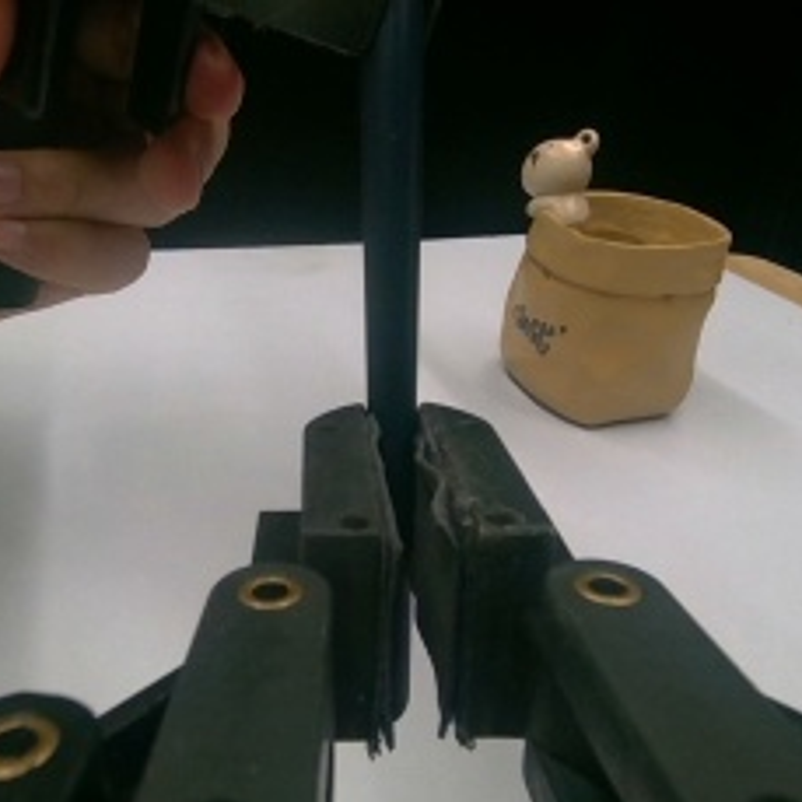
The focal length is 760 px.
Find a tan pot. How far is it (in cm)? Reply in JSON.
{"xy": [618, 278], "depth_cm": 27.7}
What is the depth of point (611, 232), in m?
0.33
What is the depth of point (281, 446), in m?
0.29
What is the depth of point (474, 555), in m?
0.07
